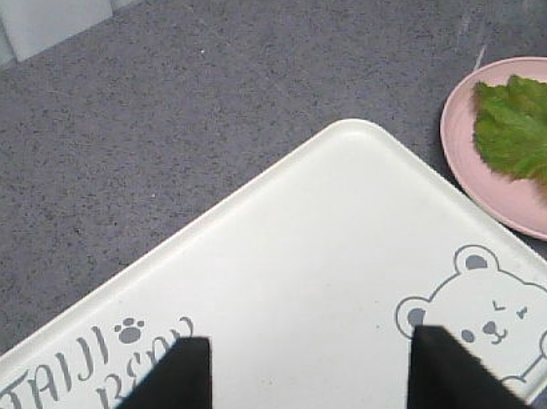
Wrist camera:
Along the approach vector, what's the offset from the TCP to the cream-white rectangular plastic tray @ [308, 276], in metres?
0.348 metres more.

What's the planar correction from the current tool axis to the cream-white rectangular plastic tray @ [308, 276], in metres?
You'd move 0.009 metres right and 0.162 metres down.

